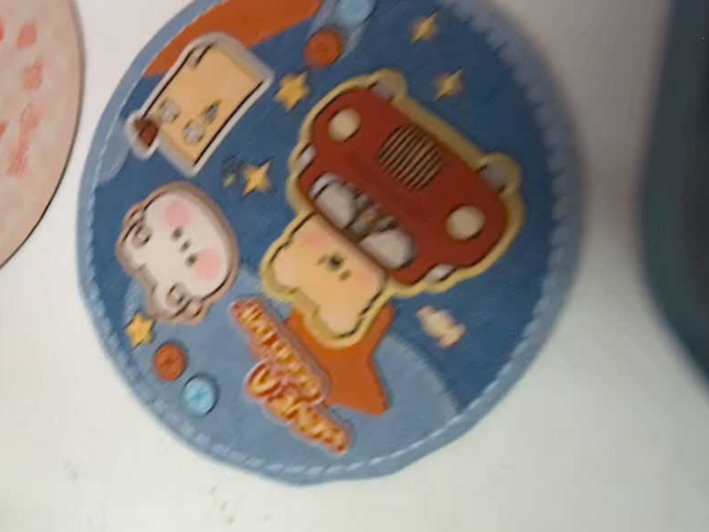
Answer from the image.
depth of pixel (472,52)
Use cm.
About 22.1 cm from the camera.
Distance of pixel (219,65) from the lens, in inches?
It's about 9.3 in away.
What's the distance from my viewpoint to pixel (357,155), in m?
Close to 0.223 m.
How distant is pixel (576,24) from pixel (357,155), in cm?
roughly 7.6 cm
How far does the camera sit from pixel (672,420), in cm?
Looks like 20.1 cm.
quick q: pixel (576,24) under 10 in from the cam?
Yes
